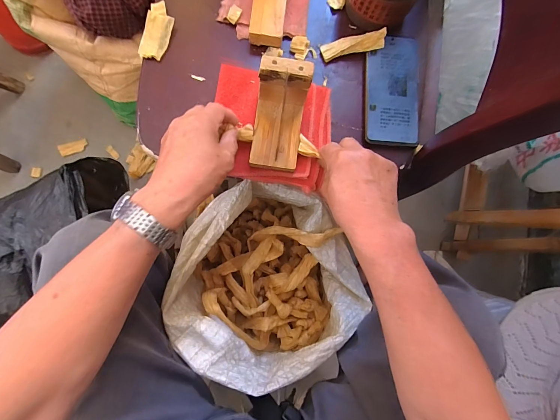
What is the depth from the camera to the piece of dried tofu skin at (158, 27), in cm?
39.2
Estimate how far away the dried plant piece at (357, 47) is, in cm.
40.4
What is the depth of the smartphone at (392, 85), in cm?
40.3
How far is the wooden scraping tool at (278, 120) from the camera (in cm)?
34.3
